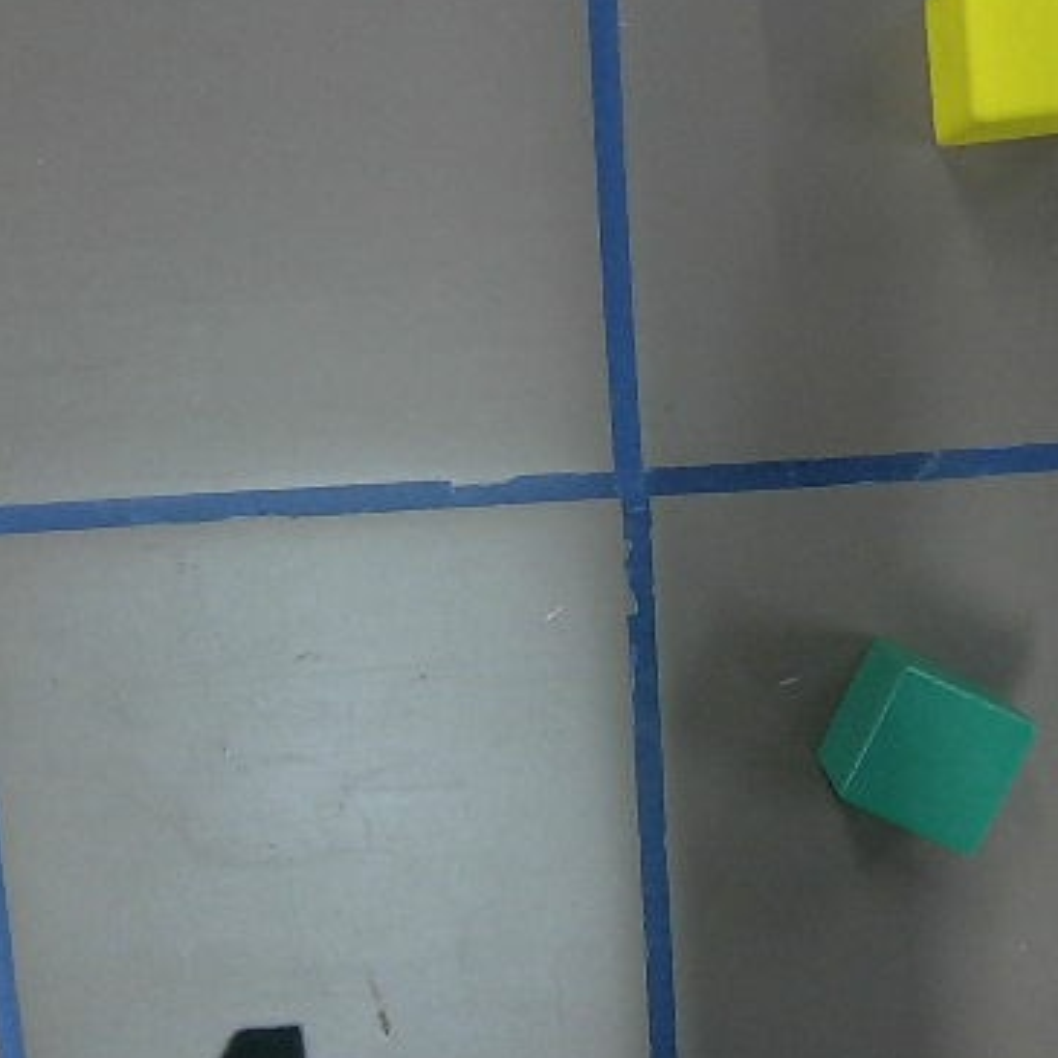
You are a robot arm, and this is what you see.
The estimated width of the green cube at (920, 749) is 2.4 in.
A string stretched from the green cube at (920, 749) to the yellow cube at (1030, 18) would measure 9.0 in.
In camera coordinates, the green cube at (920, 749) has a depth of 17.1 in.
